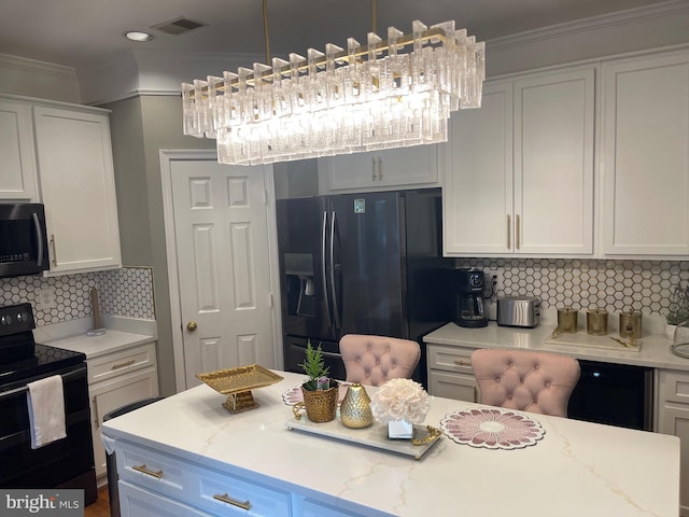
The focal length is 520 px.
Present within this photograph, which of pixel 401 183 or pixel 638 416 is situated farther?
pixel 401 183

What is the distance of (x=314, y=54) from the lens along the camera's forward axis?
1.64 m

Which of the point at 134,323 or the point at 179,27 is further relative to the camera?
the point at 134,323

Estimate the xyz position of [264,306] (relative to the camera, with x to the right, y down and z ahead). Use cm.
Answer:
(-55, 33, 359)

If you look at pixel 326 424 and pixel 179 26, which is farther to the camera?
pixel 179 26

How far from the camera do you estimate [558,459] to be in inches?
62.2

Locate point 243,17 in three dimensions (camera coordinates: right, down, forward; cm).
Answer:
(-51, -122, 265)

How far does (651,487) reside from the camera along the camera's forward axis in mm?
1398

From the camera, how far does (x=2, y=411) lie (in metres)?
2.59

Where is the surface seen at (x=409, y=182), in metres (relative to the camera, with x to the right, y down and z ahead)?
(0.41, -0.48, 3.29)

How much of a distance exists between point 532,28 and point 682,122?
917mm

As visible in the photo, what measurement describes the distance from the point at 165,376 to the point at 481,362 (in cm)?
215

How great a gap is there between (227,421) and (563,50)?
257 centimetres

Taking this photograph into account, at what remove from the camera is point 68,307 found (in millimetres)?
3537

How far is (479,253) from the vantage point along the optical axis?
3.12 metres

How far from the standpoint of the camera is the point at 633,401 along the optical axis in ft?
8.26

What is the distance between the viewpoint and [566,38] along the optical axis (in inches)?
112

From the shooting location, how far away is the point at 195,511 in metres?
1.81

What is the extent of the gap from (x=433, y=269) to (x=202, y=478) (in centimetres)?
191

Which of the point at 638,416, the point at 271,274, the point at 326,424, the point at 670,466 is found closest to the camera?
the point at 670,466

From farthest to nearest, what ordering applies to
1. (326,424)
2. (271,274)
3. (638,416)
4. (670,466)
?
(271,274)
(638,416)
(326,424)
(670,466)

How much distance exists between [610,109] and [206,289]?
102 inches

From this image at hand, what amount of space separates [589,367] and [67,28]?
318 centimetres
